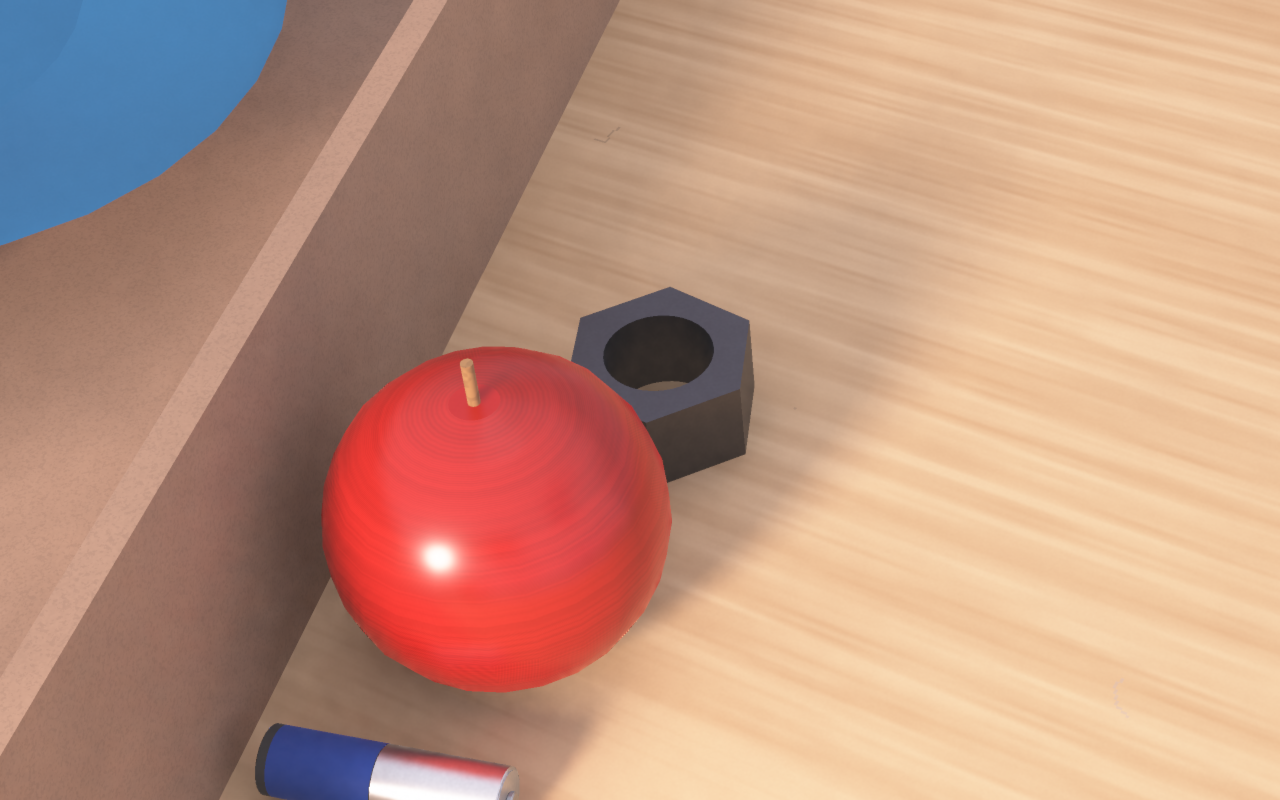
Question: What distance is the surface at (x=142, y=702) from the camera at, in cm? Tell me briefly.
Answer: Its depth is about 41.5 centimetres.

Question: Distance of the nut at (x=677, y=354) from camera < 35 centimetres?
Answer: no

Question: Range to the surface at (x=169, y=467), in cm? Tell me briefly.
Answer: Roughly 41.4 centimetres from the viewpoint.

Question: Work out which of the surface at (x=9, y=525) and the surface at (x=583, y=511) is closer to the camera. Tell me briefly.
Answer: Pretty sure it's the surface at (x=583, y=511).

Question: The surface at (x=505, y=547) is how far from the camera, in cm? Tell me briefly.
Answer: I'd estimate 42.2 centimetres.

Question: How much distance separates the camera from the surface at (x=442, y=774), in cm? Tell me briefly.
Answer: Maybe 43.4 centimetres.

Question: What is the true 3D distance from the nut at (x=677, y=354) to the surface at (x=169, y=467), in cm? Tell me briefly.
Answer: I get 14.5 centimetres.

